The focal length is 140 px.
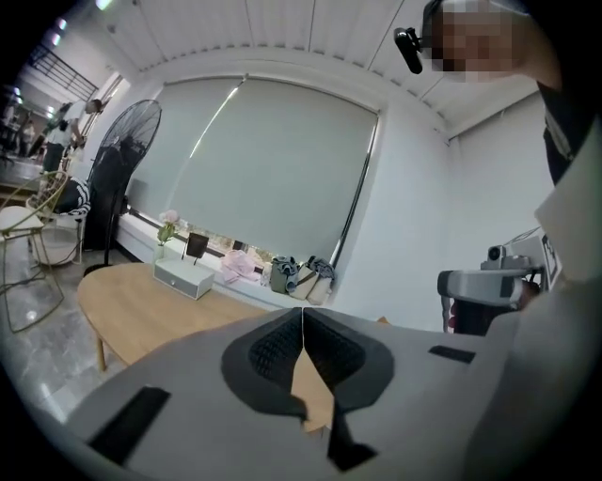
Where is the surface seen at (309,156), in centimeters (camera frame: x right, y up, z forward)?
(5.3, 81.7, 124.9)

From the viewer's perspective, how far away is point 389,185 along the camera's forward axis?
109.7cm

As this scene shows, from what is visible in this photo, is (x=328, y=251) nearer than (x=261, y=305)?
No

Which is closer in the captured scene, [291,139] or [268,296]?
[268,296]

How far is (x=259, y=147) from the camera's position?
3.936ft

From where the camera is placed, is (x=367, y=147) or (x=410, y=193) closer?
(x=410, y=193)

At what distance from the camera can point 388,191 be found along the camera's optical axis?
109.7 centimetres

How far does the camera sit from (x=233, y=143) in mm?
1171

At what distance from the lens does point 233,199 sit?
1204 mm

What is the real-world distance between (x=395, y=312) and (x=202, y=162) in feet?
7.930

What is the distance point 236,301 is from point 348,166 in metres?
1.448

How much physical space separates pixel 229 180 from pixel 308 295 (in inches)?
48.72

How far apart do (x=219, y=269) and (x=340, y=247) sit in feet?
3.473

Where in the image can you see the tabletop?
[151, 311]

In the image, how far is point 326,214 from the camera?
129.2 centimetres

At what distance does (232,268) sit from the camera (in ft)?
3.413

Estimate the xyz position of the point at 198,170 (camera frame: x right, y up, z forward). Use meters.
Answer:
(-1.059, 0.711, 1.150)

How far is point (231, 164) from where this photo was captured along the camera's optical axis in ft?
3.882
